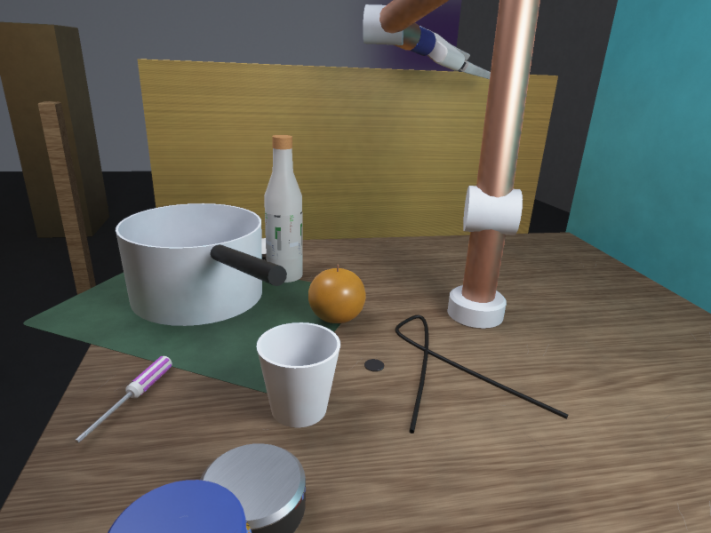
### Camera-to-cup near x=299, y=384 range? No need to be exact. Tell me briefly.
46cm from the camera.

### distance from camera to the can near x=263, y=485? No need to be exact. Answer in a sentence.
The can near x=263, y=485 sits about 39cm away.

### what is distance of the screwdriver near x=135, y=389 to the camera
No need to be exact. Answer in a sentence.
The camera is 52cm from the screwdriver near x=135, y=389.

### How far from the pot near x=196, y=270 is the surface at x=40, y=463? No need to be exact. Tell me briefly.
Straight line: 27cm.

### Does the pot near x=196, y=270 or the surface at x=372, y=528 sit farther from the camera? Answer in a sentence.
That's the pot near x=196, y=270.

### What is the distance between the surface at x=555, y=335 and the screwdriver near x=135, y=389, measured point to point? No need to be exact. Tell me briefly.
Best guess: 54cm.

